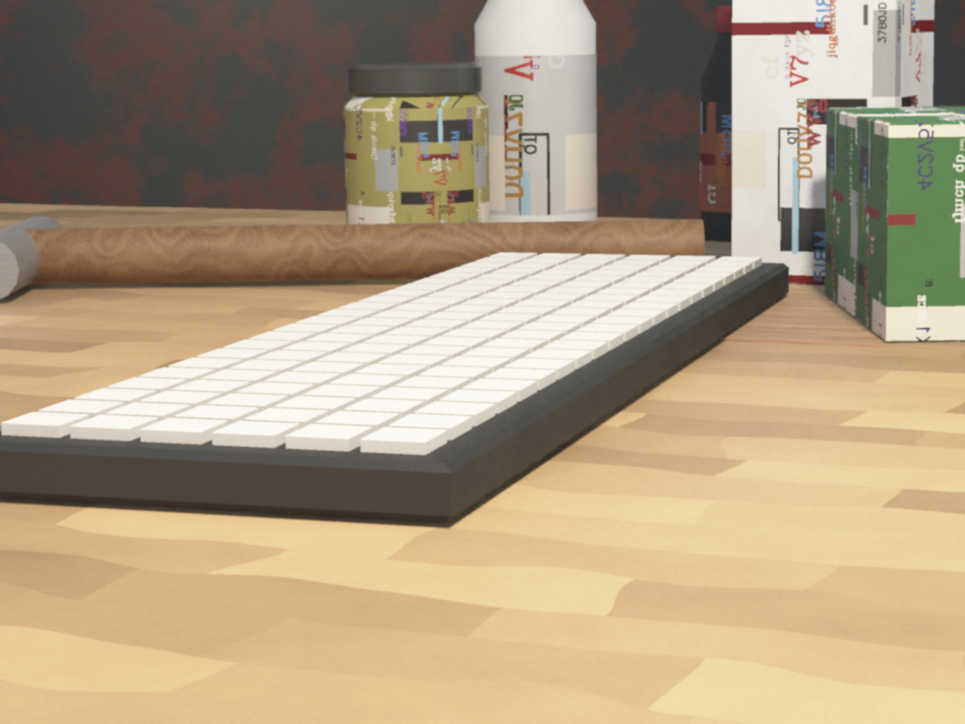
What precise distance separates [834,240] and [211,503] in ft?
1.397

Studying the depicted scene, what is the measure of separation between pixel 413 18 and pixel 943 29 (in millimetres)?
828

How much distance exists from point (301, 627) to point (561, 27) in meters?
0.740

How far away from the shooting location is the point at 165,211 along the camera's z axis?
4.611 feet

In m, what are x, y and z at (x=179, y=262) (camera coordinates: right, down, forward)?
(-0.132, -0.043, 0.984)

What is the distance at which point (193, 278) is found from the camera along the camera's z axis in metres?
0.990

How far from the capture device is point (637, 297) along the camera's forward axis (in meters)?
0.794

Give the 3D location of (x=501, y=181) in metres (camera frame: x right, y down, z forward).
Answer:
(0.010, -0.092, 1.150)

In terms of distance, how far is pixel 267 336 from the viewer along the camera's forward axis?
70.3 cm

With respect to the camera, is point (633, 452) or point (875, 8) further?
point (875, 8)

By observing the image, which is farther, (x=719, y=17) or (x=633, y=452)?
(x=719, y=17)

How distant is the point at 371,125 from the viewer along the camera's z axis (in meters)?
1.054

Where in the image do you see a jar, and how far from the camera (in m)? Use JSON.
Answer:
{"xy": [416, 144], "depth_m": 1.049}

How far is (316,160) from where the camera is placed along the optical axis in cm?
343.0

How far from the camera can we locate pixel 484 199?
1.074m

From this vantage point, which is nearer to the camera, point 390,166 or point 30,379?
point 30,379

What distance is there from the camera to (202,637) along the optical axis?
427 millimetres

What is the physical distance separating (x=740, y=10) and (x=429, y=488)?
0.491 m
